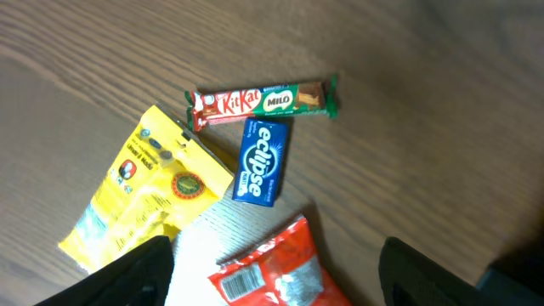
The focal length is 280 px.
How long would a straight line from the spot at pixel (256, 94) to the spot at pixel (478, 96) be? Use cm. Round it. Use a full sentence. A straight line from the spot at pixel (256, 94) to the spot at pixel (478, 96) would be 21 cm long.
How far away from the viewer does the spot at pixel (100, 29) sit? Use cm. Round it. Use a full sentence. The spot at pixel (100, 29) is at a depth of 28 cm.
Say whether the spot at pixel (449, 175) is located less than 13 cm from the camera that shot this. No
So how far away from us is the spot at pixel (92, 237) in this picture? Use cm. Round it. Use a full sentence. Judging by eye, the spot at pixel (92, 237) is 25 cm from the camera.
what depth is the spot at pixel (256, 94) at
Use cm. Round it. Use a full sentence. The estimated depth of the spot at pixel (256, 94) from the camera is 25 cm.
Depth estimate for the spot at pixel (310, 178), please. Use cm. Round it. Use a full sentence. The spot at pixel (310, 178) appears at a camera distance of 27 cm.
